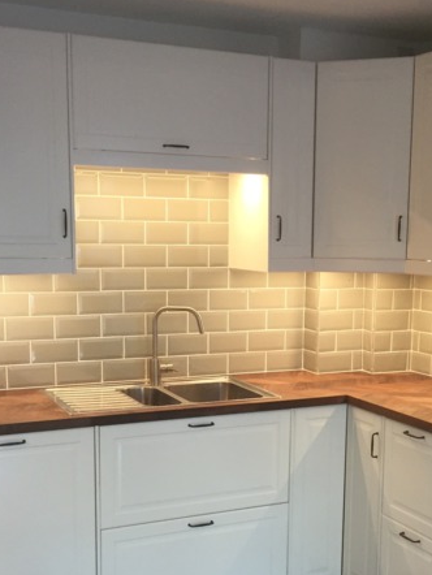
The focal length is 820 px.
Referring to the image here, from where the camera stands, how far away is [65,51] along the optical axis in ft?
10.2

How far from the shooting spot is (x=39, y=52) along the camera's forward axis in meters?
3.09

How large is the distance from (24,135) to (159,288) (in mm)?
907

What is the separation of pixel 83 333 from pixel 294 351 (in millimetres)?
1021

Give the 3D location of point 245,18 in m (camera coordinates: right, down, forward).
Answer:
(0.12, -1.10, 3.48)

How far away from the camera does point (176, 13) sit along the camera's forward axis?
11.2 ft

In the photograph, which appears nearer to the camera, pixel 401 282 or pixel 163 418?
pixel 163 418

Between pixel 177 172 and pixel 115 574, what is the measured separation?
1675 mm

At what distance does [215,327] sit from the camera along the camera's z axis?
12.3ft

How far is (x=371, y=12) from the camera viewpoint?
3.38 metres

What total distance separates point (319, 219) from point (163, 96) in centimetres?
83

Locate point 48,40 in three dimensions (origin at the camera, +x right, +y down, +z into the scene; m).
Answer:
(-0.60, -0.89, 3.10)

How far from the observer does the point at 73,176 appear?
10.4 feet

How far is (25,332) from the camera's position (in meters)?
3.43

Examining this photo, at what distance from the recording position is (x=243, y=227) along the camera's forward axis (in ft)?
11.9

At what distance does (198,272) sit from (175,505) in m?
1.08

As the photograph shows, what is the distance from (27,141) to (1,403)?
988mm

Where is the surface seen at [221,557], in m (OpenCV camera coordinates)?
(0.02, 1.08, 3.20)

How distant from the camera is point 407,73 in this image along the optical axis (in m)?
3.41

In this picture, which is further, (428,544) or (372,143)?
(372,143)
